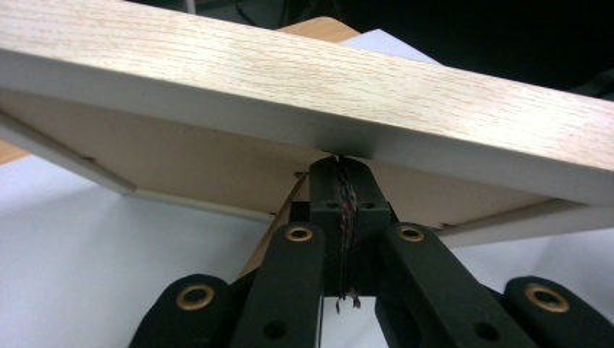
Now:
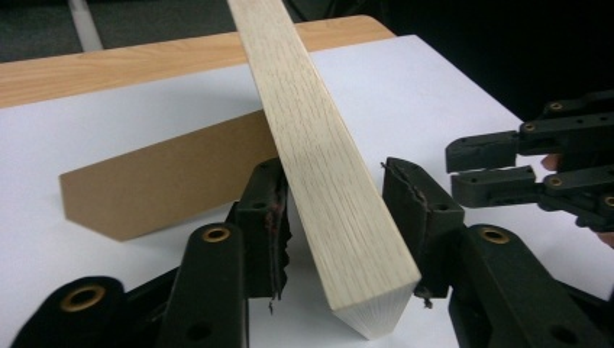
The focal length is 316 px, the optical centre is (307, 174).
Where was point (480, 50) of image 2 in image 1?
[439, 32]
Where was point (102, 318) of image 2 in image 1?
on the gripper
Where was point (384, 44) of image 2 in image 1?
[353, 41]
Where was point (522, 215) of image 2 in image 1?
hidden
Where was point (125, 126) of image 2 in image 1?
[78, 188]
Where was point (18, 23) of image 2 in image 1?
out of view
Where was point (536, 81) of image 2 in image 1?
[500, 55]
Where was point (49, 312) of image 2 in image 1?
on the gripper
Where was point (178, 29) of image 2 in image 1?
hidden
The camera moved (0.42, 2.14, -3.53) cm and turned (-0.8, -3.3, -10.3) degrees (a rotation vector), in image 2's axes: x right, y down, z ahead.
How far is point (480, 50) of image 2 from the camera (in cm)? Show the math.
In image 1: (439, 32)
Lens distortion: small
With the camera's turn undone = (439, 32) rotated by (0.8, 3.3, 10.3) degrees = (487, 51)
Shift in x = 487 - 480 = 7 px, too small to triangulate
Estimated depth ≈ 109.8 cm
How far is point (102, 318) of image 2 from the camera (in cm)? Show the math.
In image 1: it moves with the camera, so can't triangulate
Estimated depth ≈ 5.1 cm
